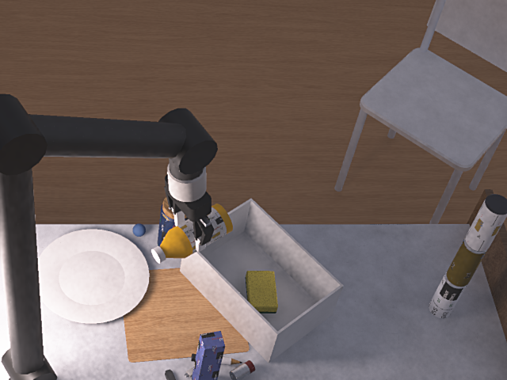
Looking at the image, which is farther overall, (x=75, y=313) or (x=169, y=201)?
(x=75, y=313)

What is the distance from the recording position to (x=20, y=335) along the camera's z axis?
5.472 feet

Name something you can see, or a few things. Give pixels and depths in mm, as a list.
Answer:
- plate (92, 275): 2108 mm
- sponge (261, 290): 2116 mm

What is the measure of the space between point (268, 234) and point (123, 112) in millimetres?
1604

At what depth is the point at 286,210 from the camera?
343.6 centimetres

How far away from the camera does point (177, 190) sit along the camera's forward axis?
1659 mm

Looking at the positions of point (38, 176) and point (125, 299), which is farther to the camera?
point (38, 176)

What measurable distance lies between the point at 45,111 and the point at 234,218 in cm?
164.0

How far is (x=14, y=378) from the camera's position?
178.8 cm

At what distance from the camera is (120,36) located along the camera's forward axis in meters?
3.903

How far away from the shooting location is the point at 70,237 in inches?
84.79

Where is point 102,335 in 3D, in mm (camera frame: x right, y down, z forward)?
(-323, 312, 2023)

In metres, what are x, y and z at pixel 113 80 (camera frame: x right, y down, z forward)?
(-0.553, -0.434, 3.734)

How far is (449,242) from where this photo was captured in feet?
7.629

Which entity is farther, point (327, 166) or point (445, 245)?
point (327, 166)

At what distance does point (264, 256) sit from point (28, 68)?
6.117 feet

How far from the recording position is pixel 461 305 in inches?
86.94

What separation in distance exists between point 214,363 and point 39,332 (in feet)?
1.226
